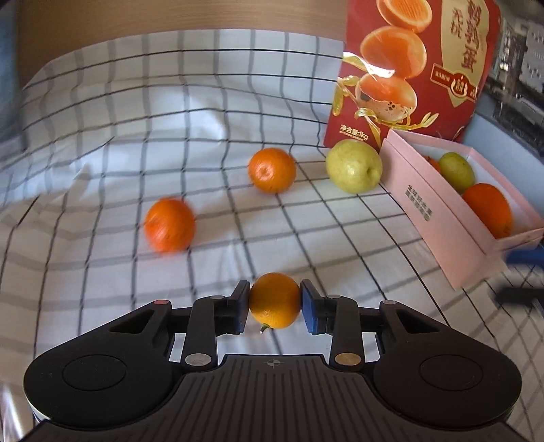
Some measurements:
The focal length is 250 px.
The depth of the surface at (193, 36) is 24.9 centimeters.
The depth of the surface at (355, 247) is 22.3 centimeters.
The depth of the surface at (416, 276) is 20.4 centimeters.
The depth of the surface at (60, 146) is 22.1 centimeters.
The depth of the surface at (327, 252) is 21.6 centimeters.
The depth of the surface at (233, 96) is 28.2 centimeters.
